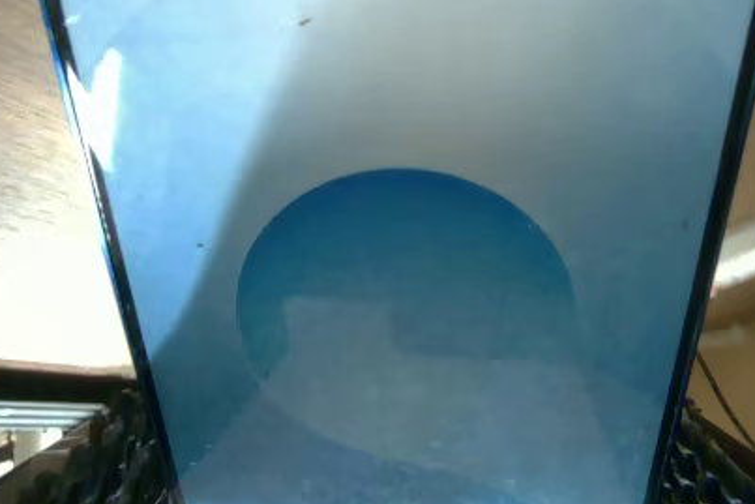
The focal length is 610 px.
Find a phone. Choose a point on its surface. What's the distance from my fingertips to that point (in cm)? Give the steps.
Where the fingertips would meet: pixel (417, 434), depth: about 9.5 cm
Phone: pixel (411, 92), depth: about 6.8 cm
Forward = object depth - fingertip depth = 6.8 - 9.5 = -2.7 cm
Right of the fingertips: about 0.0 cm
Down from the fingertips: about -4.8 cm
Total distance = sqrt(forward^2 + right^2 + down^2) = sqrt((-2.7)^2 + 0.0^2 + (-4.8)^2) = 5.5 cm
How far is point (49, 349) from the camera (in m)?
0.386
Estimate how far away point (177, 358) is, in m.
0.084
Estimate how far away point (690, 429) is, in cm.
8.6
